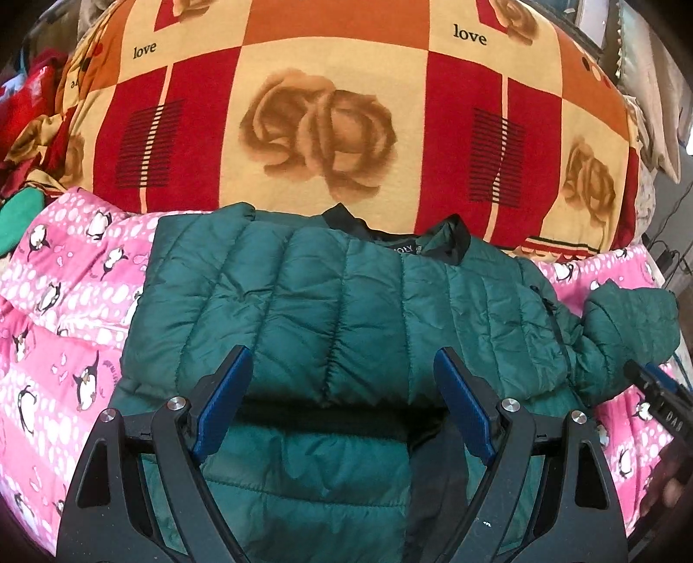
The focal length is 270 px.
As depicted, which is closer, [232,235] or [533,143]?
[232,235]

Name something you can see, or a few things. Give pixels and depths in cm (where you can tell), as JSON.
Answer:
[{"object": "pink penguin blanket", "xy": [56, 329]}, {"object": "large rose-pattern cushion", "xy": [321, 126], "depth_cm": 29.4}, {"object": "green puffer jacket", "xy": [329, 303], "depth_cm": 18.8}]

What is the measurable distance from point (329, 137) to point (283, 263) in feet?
0.64

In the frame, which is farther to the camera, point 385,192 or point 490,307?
point 385,192

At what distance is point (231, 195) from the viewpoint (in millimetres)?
316

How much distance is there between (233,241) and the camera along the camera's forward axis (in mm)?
213

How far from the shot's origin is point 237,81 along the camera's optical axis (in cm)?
26.7

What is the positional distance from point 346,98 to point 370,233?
0.596 feet

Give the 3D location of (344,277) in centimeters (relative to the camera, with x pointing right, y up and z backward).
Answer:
(0.1, 0.5, -20.9)

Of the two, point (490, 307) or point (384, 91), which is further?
point (384, 91)

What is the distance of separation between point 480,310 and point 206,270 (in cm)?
24.1

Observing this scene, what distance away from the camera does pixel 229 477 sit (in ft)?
0.38

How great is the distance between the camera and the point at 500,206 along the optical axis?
1.105ft

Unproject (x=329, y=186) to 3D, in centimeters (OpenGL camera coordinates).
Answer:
(-1.7, 12.3, -32.0)

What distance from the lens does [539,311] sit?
23.5cm

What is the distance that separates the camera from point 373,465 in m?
0.14

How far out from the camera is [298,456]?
0.441 feet

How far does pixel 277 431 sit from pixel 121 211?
0.40m
